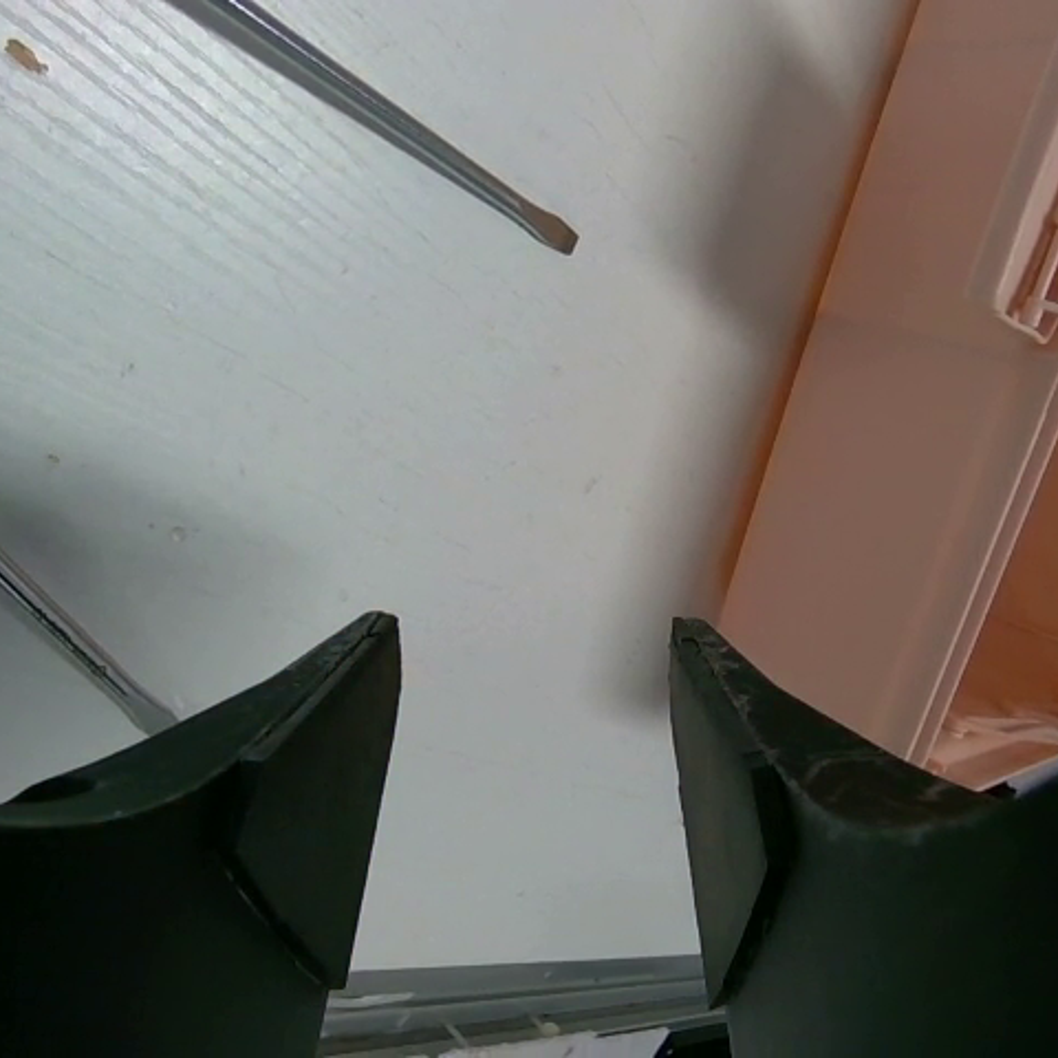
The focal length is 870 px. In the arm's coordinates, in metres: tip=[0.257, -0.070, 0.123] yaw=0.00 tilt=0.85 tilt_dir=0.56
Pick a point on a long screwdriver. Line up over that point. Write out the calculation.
Long screwdriver: pixel (404, 128)
Going straight down, the gripper lands at: (246, 461)
Error right in the image ≈ 0.052 m
Error up in the image ≈ 0.076 m
Image right, in the arm's axes = (cos(yaw), sin(yaw)) = (cos(0.00), sin(0.00)) = (1.000, 0.000)
Image up, in the arm's axes = (-sin(yaw), cos(yaw)) = (0.000, 1.000)
Move = error right × image right + error up × image up = 0.052 × (1.000, 0.000) + 0.076 × (0.000, 1.000) = (0.052, 0.076) m
New position = tip + move = (0.257, -0.070) + (0.052, 0.076) = (0.309, 0.006) m
Distance to move = √(0.052² + 0.076²) = 0.092 m
Already lined up (within 0.02 m)? 0.092 ≥ 0.02, so no
